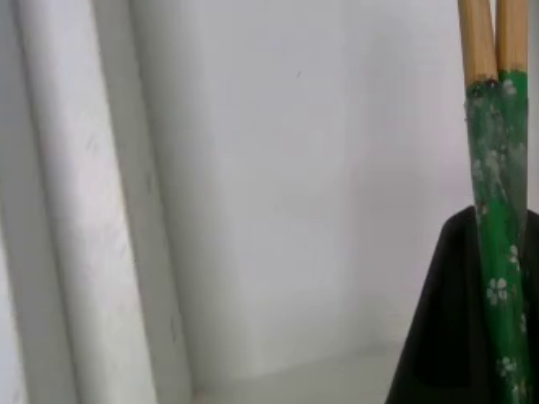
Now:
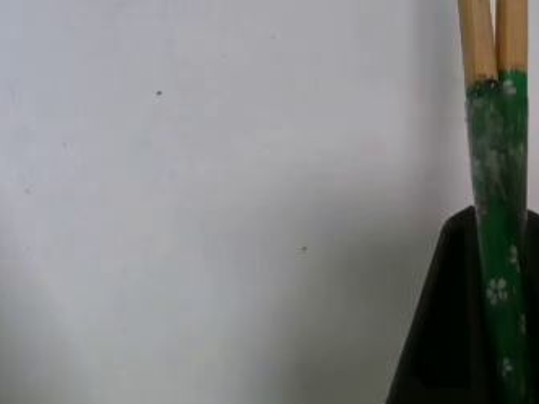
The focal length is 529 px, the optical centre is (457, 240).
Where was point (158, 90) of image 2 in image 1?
[299, 83]
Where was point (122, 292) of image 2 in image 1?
[254, 181]
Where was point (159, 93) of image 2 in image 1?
[299, 85]
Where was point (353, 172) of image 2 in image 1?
[390, 148]
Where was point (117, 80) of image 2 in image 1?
[281, 74]
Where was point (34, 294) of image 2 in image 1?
[210, 170]
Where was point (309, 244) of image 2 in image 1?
[358, 181]
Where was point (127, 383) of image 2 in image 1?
[242, 232]
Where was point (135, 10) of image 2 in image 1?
[298, 44]
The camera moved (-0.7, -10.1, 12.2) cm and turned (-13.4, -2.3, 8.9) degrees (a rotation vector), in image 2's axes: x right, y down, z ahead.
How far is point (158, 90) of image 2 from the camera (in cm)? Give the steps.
In image 1: (299, 83)
Lens distortion: small
Without the rotation = (299, 83) rotated by (13.4, 2.3, -8.9) degrees = (273, -32)
Disparity in y = -32 - 90 = -122 px
Pixels from centre = -32 - 240 = -272 px
Depth = (focal length × move down - pixels from centre × move ahead) / disparity = (529 × (-10.1) - (-272) × 12.2) / (-122) = (-5342.9 - (-3318.4)) / (-122) = -2024.5 / (-122) = 16.6 cm
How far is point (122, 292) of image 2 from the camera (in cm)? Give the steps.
In image 1: (254, 181)
Lens distortion: small
Without the rotation = (254, 181) rotated by (13.4, 2.3, -8.9) degrees = (252, 85)
Disparity in y = 85 - 292 = -207 px
Pixels from centre = 85 - 240 = -155 px
Depth = (focal length × move down - pixels from centre × move ahead) / disparity = (529 × (-10.1) - (-155) × 12.2) / (-207) = (-5342.9 - (-1891)) / (-207) = -3451.9 / (-207) = 16.7 cm
